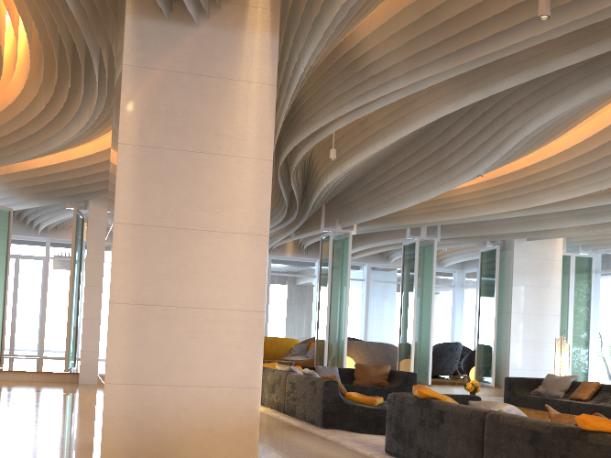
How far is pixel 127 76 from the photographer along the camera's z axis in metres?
6.52

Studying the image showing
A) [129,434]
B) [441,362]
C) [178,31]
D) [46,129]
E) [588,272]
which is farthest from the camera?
[441,362]

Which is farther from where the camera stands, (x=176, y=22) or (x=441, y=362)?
(x=441, y=362)

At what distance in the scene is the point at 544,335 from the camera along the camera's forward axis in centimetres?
1819

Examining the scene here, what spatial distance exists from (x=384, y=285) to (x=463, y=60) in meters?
18.5

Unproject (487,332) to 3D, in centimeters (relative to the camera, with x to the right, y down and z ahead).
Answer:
(419, 239, 1856)

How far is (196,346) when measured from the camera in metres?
6.42

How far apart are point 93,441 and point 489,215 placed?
10.1m

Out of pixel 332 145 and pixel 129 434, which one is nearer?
pixel 129 434

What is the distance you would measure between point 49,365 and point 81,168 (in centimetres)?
549

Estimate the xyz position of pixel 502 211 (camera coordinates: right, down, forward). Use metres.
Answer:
(3.53, -0.31, 14.69)

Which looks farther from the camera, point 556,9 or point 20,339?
point 20,339

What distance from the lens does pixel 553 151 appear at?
39.7 ft

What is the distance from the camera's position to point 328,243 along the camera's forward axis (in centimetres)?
1757

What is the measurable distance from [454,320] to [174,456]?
2048 cm

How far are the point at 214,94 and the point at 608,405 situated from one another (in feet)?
26.1

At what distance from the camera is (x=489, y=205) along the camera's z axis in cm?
1481

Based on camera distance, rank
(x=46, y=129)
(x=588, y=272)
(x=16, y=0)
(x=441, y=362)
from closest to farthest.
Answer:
(x=16, y=0) < (x=46, y=129) < (x=588, y=272) < (x=441, y=362)

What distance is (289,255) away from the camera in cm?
2415

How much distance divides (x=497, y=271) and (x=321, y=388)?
993 centimetres

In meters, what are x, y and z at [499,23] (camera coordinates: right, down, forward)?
(1.56, -1.64, 6.73)

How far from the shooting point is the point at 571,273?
752 inches

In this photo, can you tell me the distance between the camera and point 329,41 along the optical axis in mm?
7432
